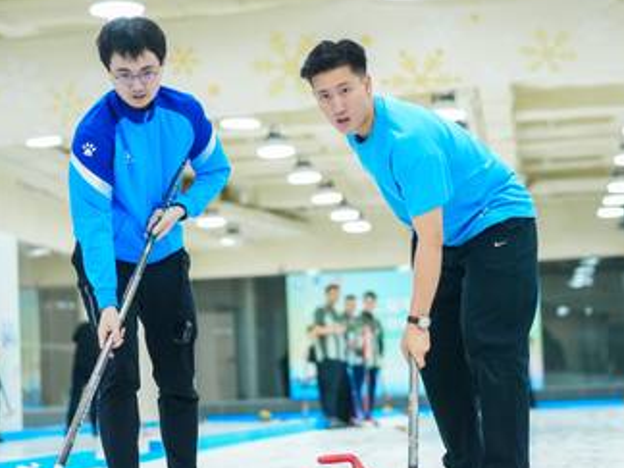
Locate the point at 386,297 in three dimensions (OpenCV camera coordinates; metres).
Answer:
(1.49, 1.28, 28.39)

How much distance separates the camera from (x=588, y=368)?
26767 millimetres

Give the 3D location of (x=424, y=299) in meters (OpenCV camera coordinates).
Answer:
(0.28, 0.16, 3.49)

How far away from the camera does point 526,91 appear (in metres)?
16.4

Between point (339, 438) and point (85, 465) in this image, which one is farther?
point (339, 438)

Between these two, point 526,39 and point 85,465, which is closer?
point 85,465

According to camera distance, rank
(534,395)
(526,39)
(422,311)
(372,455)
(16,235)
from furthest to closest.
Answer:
(534,395), (16,235), (526,39), (372,455), (422,311)

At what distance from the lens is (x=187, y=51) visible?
398 inches

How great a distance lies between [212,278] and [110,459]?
25.2m

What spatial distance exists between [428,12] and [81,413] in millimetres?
6728

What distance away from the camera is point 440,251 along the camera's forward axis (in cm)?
342

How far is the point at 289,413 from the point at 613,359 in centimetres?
619

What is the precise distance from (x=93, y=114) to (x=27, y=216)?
18524 millimetres

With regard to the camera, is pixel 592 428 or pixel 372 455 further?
pixel 592 428

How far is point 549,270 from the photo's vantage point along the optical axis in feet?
88.6

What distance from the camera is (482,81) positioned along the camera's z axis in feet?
32.2

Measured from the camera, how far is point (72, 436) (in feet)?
11.9

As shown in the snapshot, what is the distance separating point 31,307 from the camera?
27.7 metres

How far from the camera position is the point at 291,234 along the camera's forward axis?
28.0 m

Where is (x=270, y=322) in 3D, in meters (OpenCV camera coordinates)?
(-0.84, 1.80, 28.75)

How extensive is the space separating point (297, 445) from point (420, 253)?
6.04 meters

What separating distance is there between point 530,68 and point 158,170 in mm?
6265

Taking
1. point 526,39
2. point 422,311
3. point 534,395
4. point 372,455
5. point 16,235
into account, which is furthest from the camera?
point 534,395
